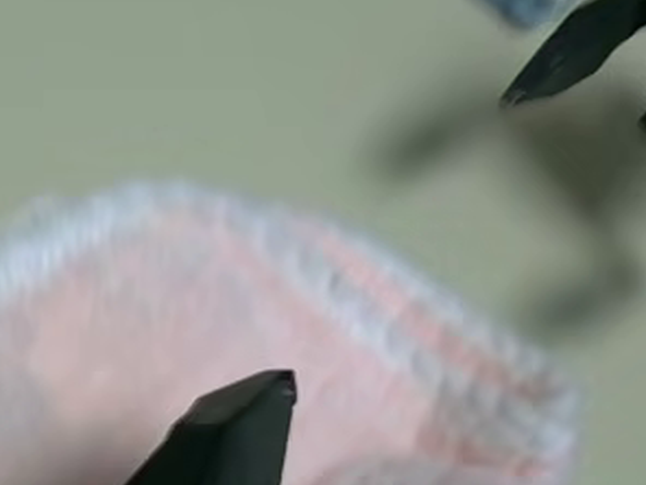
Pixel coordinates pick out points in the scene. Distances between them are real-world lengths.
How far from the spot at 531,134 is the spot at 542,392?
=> 14.1 centimeters.
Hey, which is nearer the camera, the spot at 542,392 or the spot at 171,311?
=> The spot at 171,311.
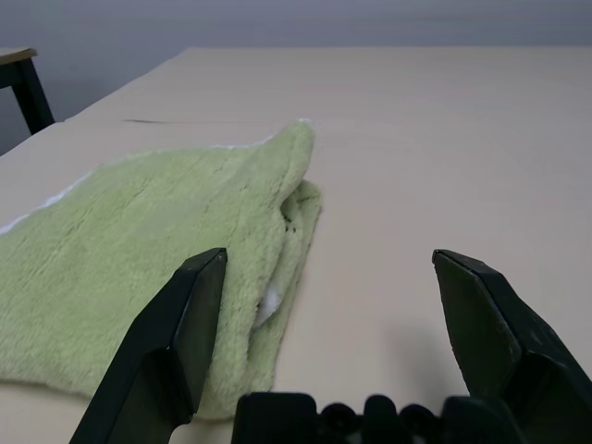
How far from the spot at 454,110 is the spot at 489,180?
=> 19.9 centimeters.
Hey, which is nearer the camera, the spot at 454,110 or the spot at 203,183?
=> The spot at 203,183.
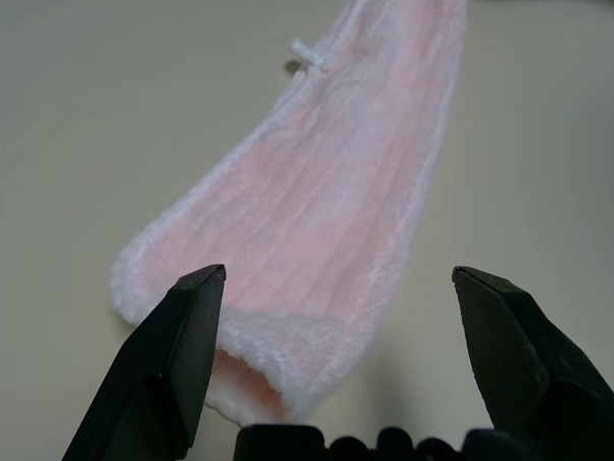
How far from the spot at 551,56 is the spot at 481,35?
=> 6.4 centimeters.
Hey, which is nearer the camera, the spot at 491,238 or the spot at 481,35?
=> The spot at 491,238.
